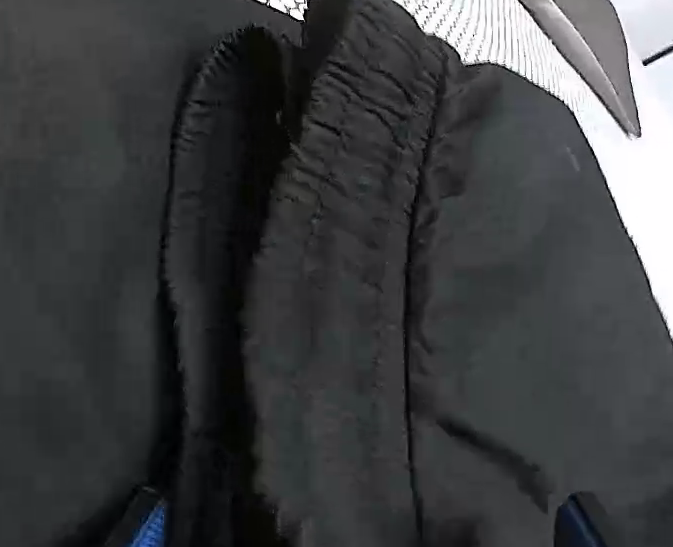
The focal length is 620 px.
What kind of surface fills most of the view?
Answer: Dark, nearly black fabric fills most of the view.
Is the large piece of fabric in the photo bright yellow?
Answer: No, the large piece of fabric is dark, close to black.
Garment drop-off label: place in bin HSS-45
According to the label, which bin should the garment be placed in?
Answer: The garment should be placed in bin HSS-45.
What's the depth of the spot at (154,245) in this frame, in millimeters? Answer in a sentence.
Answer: The depth is 141 millimeters.
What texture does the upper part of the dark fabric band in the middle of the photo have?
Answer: Gathered and wrinkled
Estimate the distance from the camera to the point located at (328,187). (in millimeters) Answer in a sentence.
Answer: Its depth is about 144 millimeters.
